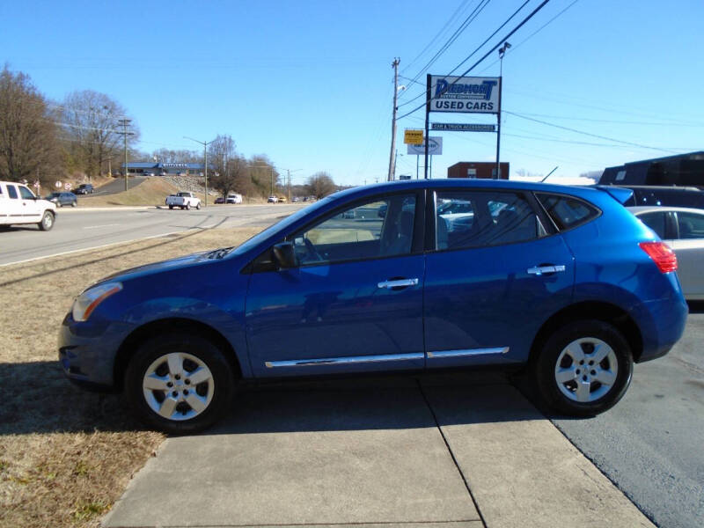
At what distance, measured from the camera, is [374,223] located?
4133 millimetres

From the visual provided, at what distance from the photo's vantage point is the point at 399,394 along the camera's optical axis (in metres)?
4.35

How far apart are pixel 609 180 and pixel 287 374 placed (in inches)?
538

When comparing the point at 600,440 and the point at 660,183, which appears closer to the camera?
the point at 600,440

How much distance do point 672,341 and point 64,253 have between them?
539 inches

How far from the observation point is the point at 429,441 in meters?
3.54

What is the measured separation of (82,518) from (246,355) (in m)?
1.32

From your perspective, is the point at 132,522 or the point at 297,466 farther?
the point at 297,466

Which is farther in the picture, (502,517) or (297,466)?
(297,466)

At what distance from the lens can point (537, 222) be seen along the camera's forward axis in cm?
392

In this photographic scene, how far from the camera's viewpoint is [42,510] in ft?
8.94

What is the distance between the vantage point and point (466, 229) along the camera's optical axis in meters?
3.92

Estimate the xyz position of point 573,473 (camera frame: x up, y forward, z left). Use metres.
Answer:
(-1.26, 3.12, -1.32)

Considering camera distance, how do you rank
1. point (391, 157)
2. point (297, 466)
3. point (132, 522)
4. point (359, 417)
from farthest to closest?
1. point (391, 157)
2. point (359, 417)
3. point (297, 466)
4. point (132, 522)

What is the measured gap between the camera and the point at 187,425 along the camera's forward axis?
11.9ft

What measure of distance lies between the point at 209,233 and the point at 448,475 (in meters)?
19.9

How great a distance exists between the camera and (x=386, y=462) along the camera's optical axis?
3.26m

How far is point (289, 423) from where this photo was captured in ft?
12.6

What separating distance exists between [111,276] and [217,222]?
29892 millimetres

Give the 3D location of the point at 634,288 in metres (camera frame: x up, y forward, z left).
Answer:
(-0.18, 3.79, -2.05)

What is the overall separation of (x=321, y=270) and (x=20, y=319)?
4893mm

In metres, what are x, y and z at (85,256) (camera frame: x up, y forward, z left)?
(0.18, 12.62, 6.44)

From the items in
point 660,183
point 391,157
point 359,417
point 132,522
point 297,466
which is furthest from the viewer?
point 391,157
